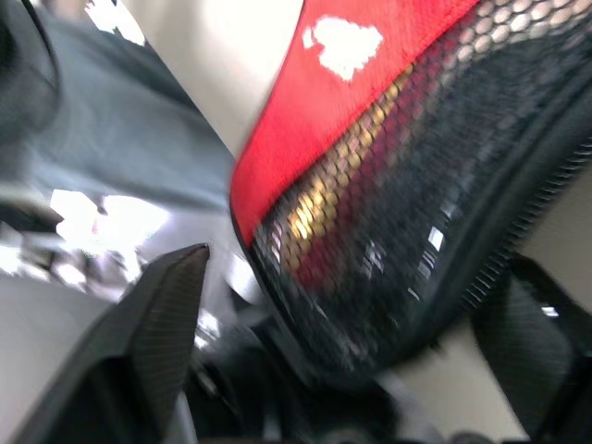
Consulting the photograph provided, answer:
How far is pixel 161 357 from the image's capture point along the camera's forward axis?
0.071m

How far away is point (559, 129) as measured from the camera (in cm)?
7.3

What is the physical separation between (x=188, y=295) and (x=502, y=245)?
0.074 metres

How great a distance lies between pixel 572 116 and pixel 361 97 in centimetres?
5.7

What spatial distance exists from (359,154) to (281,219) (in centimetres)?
4.3

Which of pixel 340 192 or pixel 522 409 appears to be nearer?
pixel 522 409

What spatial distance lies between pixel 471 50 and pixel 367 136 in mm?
35

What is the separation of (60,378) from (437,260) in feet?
0.254

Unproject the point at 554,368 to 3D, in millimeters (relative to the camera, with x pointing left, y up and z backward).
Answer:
(-48, -27, -66)

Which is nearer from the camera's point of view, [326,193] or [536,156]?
[536,156]

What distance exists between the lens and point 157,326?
69 millimetres

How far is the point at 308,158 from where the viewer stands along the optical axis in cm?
13.1

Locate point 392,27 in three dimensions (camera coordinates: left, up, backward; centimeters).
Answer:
(-3.0, 5.7, -10.6)

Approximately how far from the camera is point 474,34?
0.290 ft

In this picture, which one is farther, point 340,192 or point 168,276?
point 340,192

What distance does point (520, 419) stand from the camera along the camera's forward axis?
0.250 feet

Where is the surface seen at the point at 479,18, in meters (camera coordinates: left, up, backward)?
(-0.046, 0.049, -0.088)

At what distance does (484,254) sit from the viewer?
82 mm

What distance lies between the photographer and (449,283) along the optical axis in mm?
84

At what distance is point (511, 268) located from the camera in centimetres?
8.0
